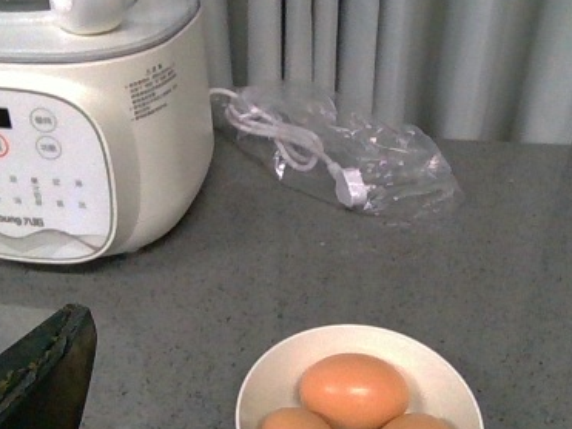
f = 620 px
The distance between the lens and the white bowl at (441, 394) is 32.0 centimetres.
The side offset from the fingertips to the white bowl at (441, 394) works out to 7.4 centimetres to the right.
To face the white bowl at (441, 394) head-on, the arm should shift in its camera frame down.
